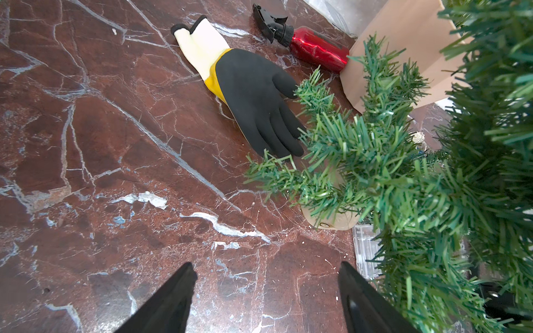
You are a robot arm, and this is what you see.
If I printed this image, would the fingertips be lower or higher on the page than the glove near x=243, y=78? lower
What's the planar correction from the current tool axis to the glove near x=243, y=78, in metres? left by 0.032 m and up by 0.072 m
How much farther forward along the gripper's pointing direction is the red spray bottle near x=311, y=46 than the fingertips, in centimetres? around 33.4 cm
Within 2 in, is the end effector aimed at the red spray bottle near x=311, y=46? no
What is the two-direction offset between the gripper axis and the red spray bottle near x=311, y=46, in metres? right by 0.085 m and up by 0.116 m
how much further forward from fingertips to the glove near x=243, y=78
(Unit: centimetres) around 23.5 cm
